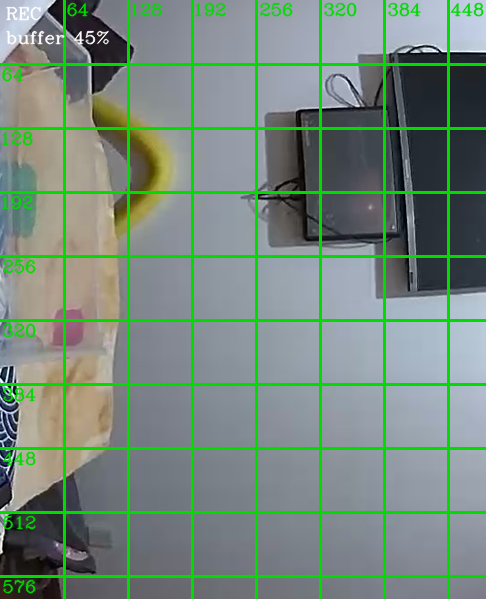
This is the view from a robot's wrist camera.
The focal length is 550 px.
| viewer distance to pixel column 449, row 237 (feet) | 5.2 |
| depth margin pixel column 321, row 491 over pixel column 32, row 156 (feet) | 4.3 |
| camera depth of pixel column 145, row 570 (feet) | 5.9 |
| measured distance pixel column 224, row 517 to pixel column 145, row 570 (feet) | 1.2 |
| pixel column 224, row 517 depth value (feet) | 5.8 |
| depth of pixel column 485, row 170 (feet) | 5.1 |
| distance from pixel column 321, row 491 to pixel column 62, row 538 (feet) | 2.7 |
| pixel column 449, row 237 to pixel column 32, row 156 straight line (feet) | 4.6 |
